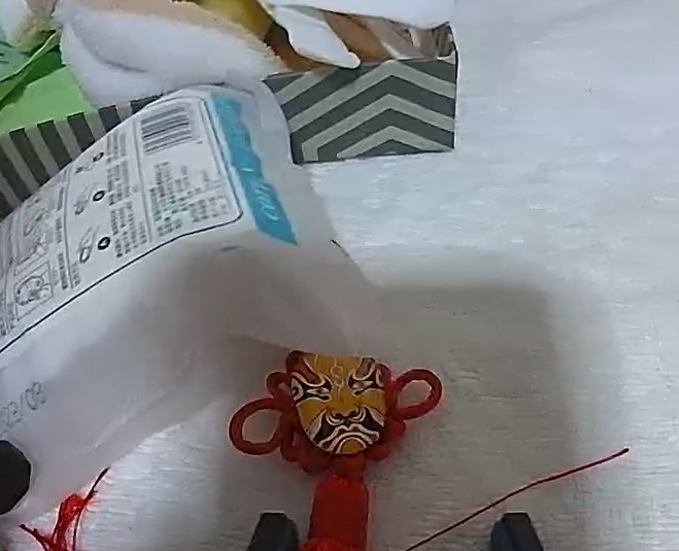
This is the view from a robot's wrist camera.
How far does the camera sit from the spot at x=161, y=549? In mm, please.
roughly 122 mm
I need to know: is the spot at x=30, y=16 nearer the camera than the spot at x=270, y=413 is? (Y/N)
N
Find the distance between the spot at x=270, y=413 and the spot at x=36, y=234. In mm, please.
roughly 70 mm
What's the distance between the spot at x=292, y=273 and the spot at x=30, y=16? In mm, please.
roughly 199 mm
